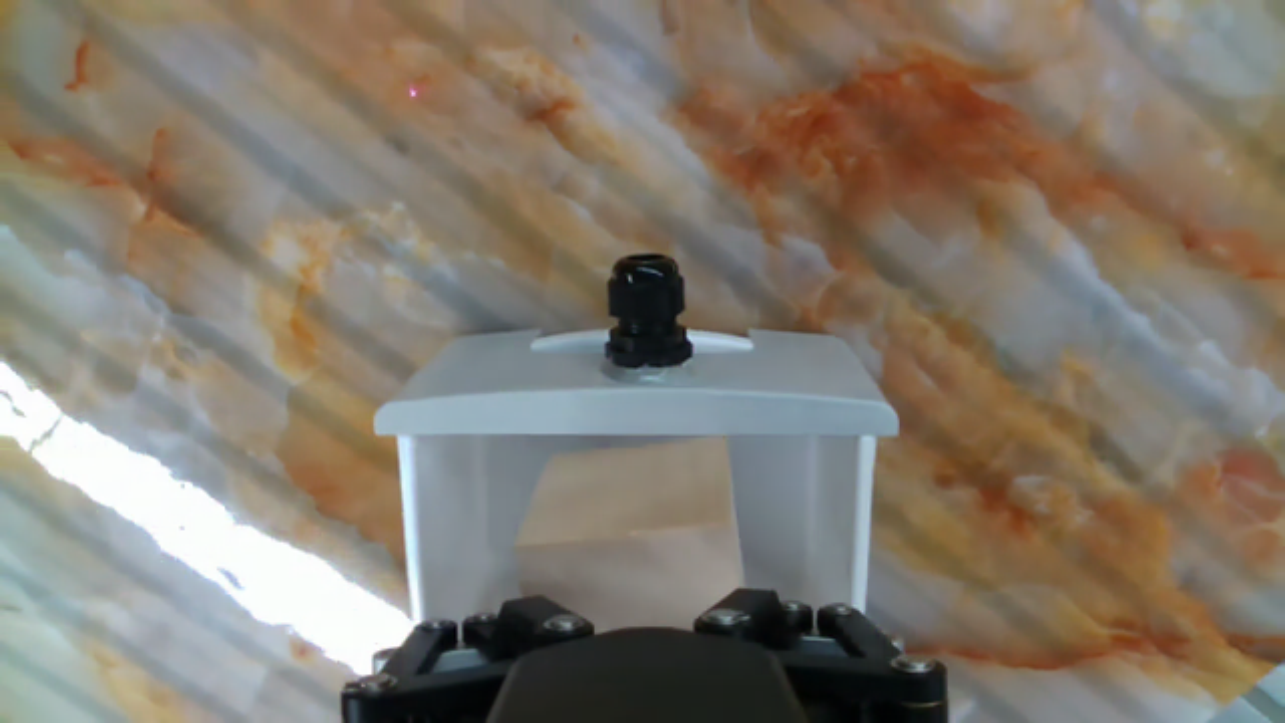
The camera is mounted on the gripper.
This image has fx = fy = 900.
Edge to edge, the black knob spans 24 millimetres.
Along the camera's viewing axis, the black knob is 295 millimetres out.
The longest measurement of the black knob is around 36 millimetres.
